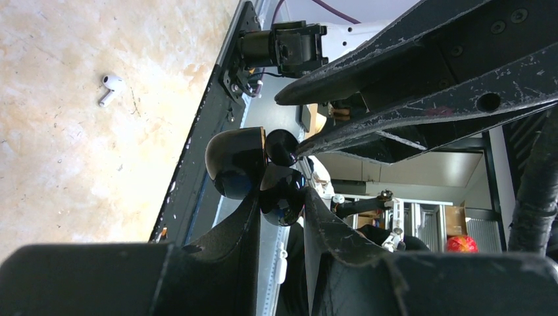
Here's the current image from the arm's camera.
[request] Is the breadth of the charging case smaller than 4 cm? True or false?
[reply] true
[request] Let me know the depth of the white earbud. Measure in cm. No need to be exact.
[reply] 26 cm
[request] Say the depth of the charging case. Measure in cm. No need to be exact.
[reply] 13 cm
